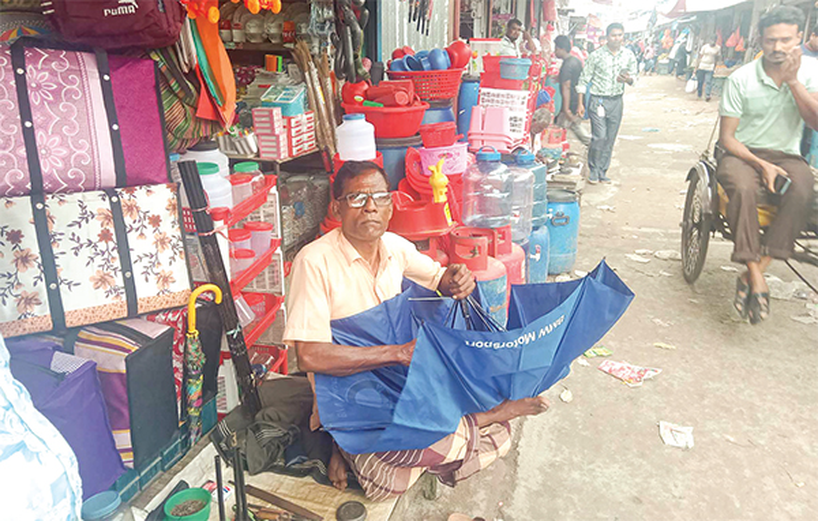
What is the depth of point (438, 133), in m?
4.461
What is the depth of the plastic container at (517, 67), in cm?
541.8
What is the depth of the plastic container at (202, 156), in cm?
300.1
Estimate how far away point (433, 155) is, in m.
4.391
